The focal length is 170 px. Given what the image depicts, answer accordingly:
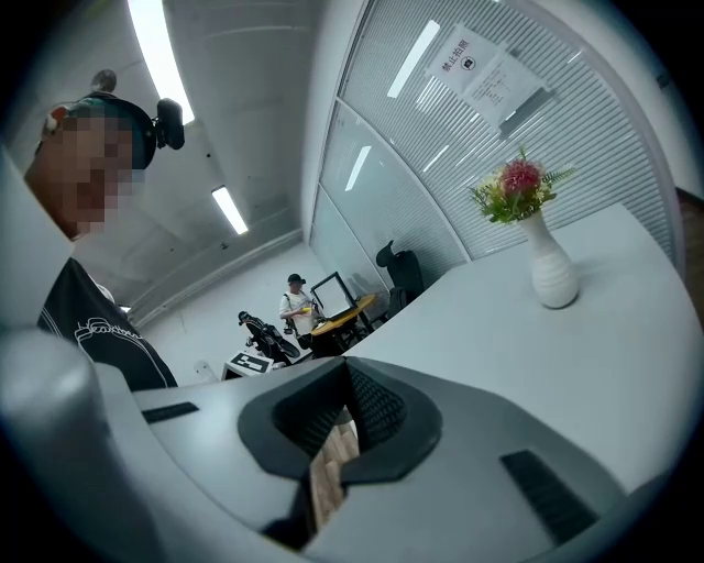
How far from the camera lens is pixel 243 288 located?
3.743 m

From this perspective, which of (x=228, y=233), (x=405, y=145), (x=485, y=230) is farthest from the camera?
(x=228, y=233)

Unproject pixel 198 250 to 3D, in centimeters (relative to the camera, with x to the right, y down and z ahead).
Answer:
(-386.3, -71.6, 330.6)

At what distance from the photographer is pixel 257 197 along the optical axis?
3.199 meters

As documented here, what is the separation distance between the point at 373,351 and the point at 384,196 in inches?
46.82

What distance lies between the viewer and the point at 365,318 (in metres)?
2.205

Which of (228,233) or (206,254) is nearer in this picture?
(206,254)

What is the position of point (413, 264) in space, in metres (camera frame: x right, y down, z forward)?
(0.458, -0.102, 1.175)

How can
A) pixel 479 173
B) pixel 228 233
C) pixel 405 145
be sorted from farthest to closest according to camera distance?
1. pixel 228 233
2. pixel 405 145
3. pixel 479 173

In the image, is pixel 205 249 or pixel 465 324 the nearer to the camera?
pixel 465 324

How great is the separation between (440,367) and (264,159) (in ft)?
12.069

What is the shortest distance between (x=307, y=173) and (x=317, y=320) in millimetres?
2174

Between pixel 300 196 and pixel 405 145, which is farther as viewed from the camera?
pixel 300 196

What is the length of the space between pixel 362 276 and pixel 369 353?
5.923ft

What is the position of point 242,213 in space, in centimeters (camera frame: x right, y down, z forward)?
(-252.3, -150.5, 332.6)

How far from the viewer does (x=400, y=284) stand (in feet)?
4.696

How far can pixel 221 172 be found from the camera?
2.158 metres

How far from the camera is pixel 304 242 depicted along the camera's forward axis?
441.7 cm

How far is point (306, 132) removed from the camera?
5.306 feet

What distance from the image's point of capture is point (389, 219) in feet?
4.549

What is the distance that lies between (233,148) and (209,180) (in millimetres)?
743

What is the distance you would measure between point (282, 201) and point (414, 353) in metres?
4.358

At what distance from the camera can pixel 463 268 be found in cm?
89.4
